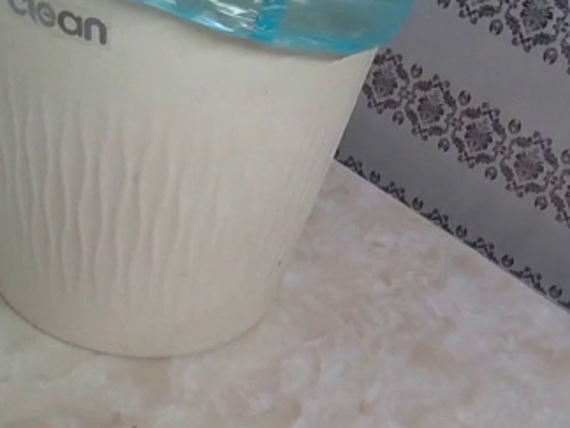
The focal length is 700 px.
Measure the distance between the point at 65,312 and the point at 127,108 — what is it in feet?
0.549

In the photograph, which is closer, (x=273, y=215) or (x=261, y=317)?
(x=273, y=215)

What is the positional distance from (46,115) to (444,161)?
0.479 m

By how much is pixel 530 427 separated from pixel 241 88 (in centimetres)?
33.9

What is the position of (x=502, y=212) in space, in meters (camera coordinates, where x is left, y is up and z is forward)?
(-0.229, 0.002, 0.716)

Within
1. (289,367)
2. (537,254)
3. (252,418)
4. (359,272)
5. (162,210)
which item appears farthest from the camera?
(537,254)

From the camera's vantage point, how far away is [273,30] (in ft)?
1.028

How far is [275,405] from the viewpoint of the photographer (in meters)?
0.463

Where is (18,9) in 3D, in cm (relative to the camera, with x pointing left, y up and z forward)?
(11.8, 9.0, 32.7)

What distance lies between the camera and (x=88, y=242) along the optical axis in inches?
15.89

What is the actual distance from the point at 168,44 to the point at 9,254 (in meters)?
0.202

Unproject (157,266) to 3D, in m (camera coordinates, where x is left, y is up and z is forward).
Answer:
(0.074, -0.032, 0.412)

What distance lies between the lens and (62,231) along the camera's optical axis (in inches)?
15.94

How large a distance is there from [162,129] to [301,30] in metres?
0.083

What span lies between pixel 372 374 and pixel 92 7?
0.319 metres

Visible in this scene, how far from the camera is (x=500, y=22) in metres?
0.652

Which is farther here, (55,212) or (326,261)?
(326,261)

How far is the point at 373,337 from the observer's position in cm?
53.8

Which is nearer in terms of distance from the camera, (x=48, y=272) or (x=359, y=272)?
(x=48, y=272)

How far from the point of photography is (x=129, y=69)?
0.327 m

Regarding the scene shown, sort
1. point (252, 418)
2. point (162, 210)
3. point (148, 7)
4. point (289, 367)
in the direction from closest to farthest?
point (148, 7), point (162, 210), point (252, 418), point (289, 367)

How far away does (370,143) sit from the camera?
0.791m

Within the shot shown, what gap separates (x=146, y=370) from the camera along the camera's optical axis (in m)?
0.462
